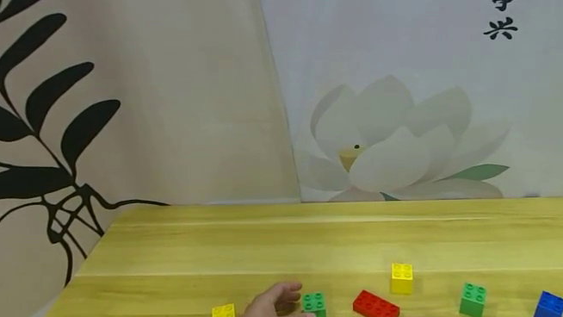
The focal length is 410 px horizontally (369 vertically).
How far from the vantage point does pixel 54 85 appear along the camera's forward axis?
2.278ft

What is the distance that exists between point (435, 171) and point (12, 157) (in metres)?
0.701

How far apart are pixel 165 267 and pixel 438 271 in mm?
462

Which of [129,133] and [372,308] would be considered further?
[129,133]

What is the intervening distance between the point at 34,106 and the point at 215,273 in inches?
16.22

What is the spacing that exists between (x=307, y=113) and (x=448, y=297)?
398 mm

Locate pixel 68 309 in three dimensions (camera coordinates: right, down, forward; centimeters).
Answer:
(-32.5, 25.4, 70.9)

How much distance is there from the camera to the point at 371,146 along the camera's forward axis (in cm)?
77.3

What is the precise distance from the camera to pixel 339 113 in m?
0.728

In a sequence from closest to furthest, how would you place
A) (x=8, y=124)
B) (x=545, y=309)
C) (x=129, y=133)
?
(x=545, y=309)
(x=8, y=124)
(x=129, y=133)

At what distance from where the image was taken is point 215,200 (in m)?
0.891

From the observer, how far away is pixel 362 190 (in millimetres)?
846

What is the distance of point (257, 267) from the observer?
0.731 meters

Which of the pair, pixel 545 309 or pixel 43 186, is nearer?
pixel 545 309

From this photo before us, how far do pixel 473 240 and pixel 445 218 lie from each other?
6.9 cm

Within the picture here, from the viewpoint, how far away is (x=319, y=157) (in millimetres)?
794

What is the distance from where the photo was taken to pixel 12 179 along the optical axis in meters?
0.633

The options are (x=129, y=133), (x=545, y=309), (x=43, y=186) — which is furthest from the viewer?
(x=129, y=133)

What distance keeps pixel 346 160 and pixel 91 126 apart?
1.540 feet

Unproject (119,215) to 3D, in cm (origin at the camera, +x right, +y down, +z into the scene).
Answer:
(-32.5, 12.4, 89.7)

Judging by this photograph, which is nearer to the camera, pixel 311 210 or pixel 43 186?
pixel 43 186

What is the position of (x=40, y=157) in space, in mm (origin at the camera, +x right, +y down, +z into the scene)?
(-365, -6, 675)

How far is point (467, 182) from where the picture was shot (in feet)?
2.650
